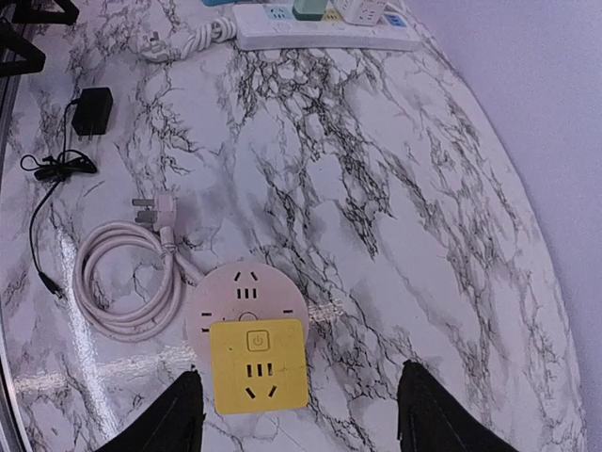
<question>If the pink round socket near 241,291 is struck on the side facing toward the black plug near 95,103, which way does it get knocked from the camera's view, right or left?</question>
<answer>right</answer>
<question>Suppose wrapping paper unrolled sideways across the frame reached the pink round socket near 241,291 first and the black plug near 95,103 second. Which edge, left or right, did it start at?</question>
<answer>right</answer>
